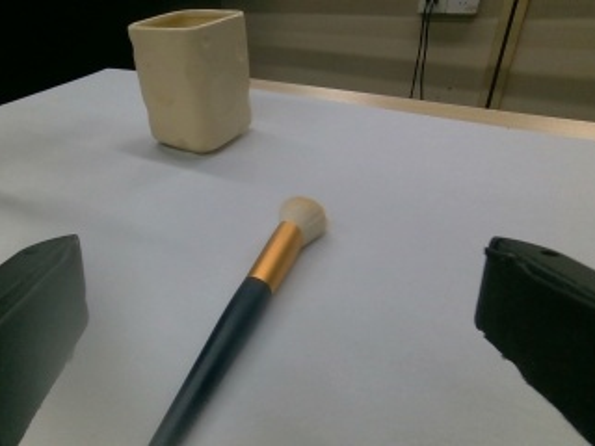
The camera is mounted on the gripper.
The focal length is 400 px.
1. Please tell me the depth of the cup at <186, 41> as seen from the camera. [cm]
31 cm
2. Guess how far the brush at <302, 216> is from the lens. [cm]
24 cm
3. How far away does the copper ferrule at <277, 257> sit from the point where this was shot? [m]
0.22 m
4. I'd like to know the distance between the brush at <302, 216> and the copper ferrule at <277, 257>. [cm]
3 cm
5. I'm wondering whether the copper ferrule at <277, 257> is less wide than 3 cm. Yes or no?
yes
